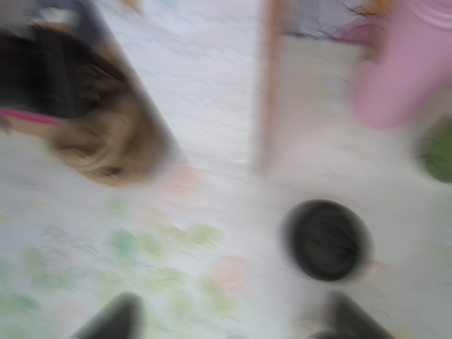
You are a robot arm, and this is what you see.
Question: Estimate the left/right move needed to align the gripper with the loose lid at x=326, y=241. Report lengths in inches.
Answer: right: 4.3 inches

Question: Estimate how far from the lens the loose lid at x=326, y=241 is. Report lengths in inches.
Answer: about 9.0 inches

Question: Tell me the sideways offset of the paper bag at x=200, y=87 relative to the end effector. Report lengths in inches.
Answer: left: 1.0 inches

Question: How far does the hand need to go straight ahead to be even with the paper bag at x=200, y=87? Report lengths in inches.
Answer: about 4.8 inches

